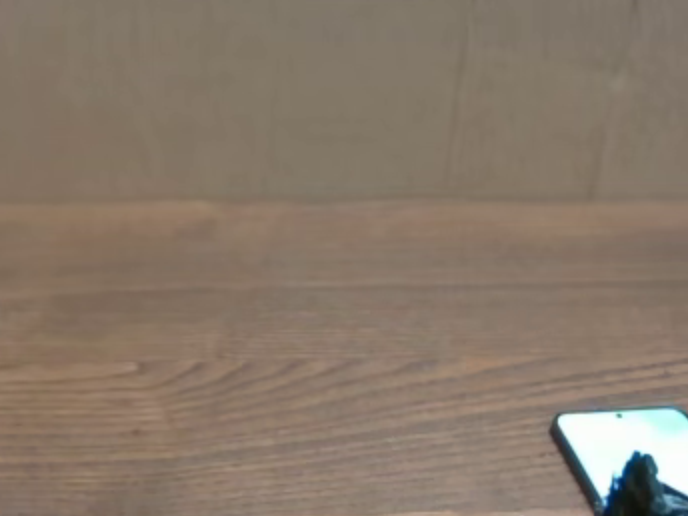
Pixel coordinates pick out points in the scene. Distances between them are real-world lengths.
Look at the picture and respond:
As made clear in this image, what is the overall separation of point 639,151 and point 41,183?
0.567m

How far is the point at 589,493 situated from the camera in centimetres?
31.5

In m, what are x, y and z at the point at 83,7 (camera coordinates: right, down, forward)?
(-0.216, -0.208, 0.529)

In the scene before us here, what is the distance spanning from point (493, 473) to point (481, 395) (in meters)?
0.060

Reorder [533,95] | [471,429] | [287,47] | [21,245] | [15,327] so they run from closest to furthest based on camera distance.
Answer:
[471,429]
[15,327]
[21,245]
[287,47]
[533,95]

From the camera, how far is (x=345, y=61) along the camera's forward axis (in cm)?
57.1

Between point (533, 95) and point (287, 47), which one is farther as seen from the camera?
point (533, 95)

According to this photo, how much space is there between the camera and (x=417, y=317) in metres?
0.449

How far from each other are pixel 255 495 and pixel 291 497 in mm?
17

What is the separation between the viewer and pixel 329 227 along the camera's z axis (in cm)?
56.7

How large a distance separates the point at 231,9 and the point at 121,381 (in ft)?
1.078

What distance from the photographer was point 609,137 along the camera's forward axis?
2.063 feet

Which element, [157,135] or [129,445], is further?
[157,135]

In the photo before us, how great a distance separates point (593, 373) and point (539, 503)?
0.386ft

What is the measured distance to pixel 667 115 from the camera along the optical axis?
0.624m

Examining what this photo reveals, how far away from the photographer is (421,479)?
12.62 inches

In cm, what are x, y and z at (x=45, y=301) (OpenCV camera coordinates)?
(-21.0, 3.0, 44.4)

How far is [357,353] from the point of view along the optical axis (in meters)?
0.409

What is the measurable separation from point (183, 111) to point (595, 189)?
40.1 centimetres

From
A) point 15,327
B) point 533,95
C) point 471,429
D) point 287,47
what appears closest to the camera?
point 471,429

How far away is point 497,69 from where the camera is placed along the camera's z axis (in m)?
0.588

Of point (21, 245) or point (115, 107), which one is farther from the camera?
point (115, 107)

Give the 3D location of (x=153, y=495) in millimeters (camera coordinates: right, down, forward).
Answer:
(-91, 113, 302)
